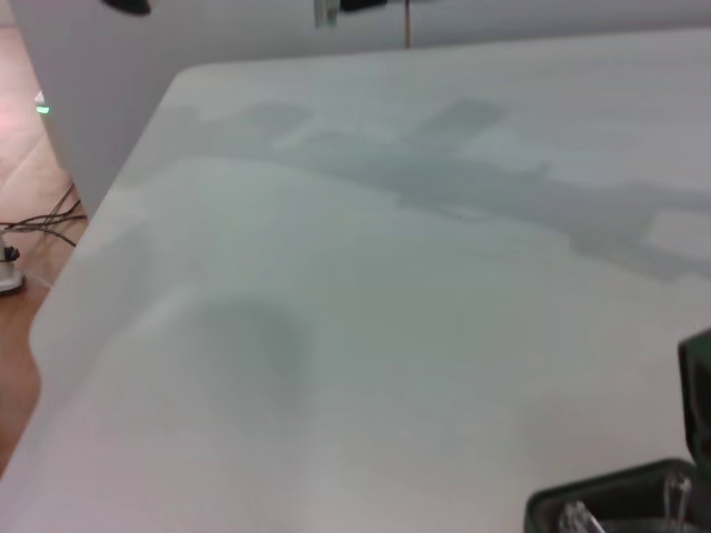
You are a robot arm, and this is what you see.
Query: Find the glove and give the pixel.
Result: I don't see a glove.
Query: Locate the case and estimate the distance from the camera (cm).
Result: (611, 501), 23.5cm
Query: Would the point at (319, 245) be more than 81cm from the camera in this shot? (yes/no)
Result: No
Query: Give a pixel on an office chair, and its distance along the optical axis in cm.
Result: This photo doesn't show any office chair.
